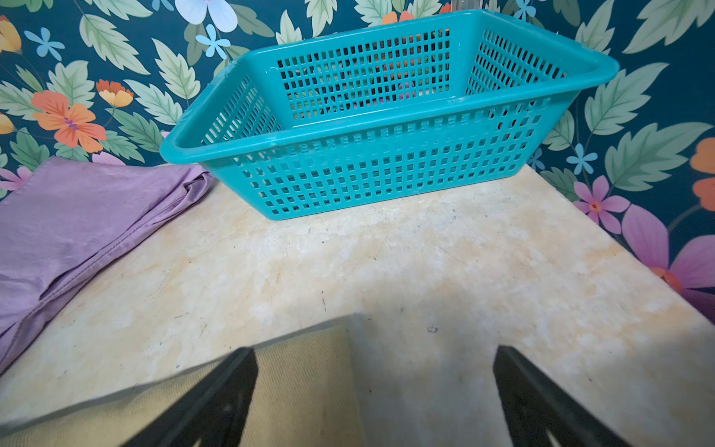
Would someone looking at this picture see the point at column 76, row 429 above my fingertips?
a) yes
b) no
b
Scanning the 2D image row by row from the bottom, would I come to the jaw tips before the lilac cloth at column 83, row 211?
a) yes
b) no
a
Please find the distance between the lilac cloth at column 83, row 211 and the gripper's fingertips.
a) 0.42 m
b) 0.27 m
a
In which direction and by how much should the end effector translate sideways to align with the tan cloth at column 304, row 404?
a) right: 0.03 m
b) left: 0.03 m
b
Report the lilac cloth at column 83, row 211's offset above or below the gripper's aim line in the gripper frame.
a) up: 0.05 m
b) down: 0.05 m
b
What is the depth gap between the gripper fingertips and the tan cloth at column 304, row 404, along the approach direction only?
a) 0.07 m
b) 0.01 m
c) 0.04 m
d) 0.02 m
d
